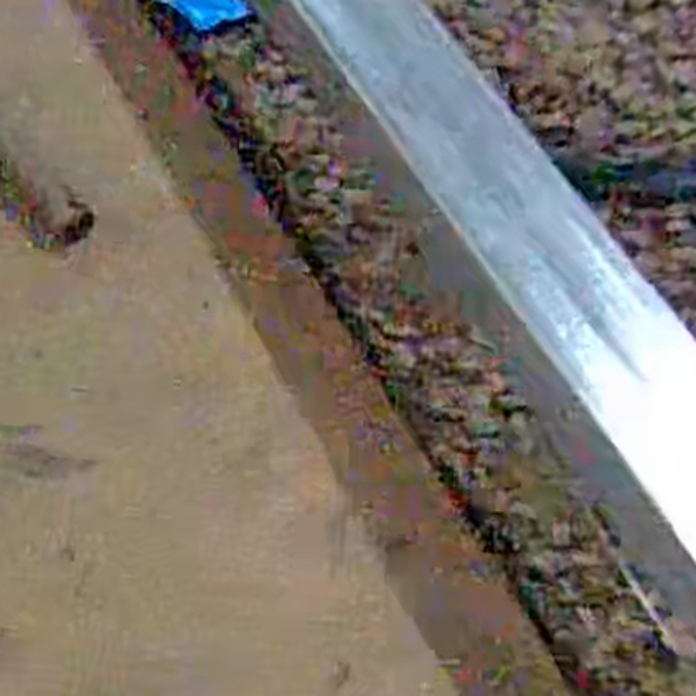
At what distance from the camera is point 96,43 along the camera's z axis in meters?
0.977

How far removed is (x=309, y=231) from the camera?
35.97 inches

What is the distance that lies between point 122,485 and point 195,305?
0.149m

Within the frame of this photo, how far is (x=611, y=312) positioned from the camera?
663 millimetres

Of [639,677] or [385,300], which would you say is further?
[385,300]

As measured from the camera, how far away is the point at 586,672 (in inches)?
29.65

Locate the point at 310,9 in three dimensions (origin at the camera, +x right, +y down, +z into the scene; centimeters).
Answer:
(-2.5, -21.0, 77.8)

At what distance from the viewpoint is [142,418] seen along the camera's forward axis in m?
0.787

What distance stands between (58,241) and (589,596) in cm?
42.9

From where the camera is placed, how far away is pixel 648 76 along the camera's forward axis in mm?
1035

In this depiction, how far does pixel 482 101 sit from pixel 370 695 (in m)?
0.357

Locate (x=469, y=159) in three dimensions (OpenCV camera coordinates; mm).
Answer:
(68, -108, 727)

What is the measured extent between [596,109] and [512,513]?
366mm

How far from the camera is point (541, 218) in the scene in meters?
0.702

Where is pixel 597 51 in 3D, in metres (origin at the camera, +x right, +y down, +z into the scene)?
(0.202, -0.241, 1.051)

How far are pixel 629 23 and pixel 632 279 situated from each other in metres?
0.462

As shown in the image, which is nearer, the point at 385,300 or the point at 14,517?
the point at 14,517

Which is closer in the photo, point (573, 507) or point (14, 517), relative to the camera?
point (14, 517)

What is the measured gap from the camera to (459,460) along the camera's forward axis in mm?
828

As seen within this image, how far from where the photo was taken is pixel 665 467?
619 mm

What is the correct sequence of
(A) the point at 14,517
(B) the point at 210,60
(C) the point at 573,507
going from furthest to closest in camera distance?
(B) the point at 210,60
(C) the point at 573,507
(A) the point at 14,517

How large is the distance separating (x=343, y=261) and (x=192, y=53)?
0.753ft

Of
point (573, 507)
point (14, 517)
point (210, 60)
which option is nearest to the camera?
point (14, 517)
